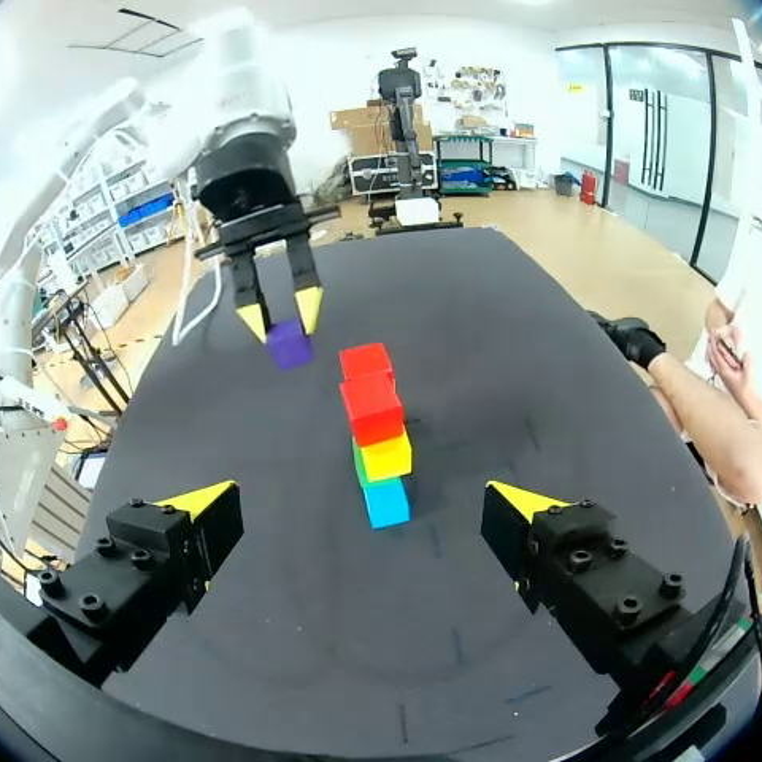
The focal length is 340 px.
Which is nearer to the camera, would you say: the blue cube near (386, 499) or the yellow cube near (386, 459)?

Going with the yellow cube.

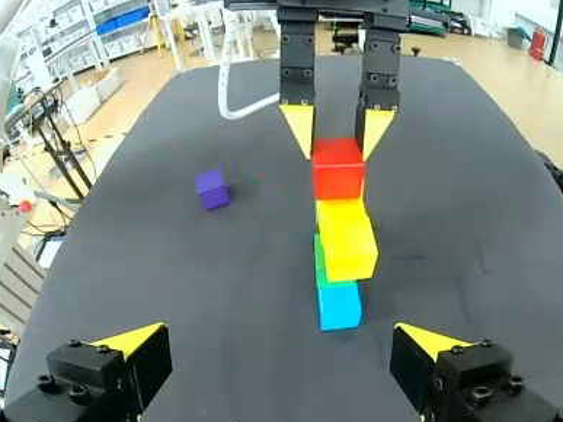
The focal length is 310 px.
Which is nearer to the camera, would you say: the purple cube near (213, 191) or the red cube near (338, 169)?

Going with the red cube.

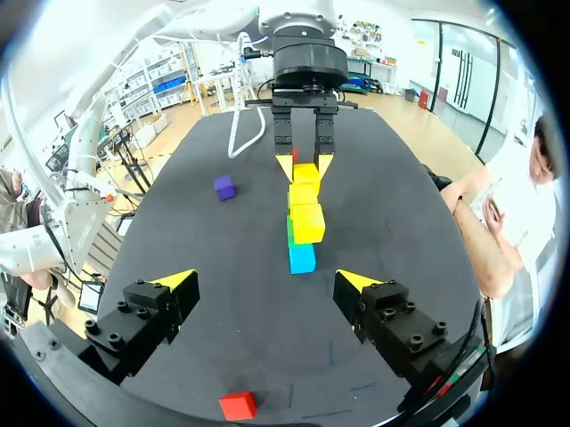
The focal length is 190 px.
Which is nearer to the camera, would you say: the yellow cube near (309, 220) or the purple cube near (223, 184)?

Going with the yellow cube.

